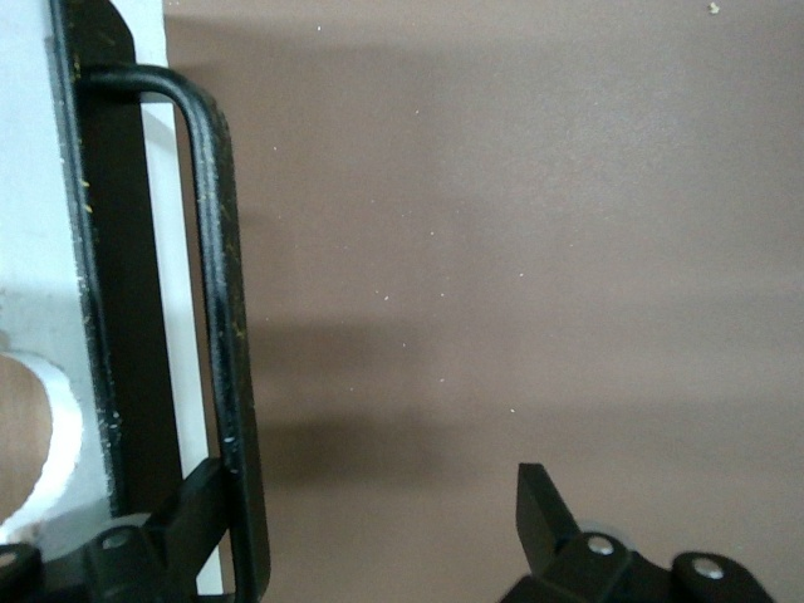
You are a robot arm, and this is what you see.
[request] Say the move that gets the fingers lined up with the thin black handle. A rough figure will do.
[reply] Left by 40 millimetres; up by 107 millimetres.
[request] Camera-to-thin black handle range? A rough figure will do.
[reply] Approximately 124 millimetres.
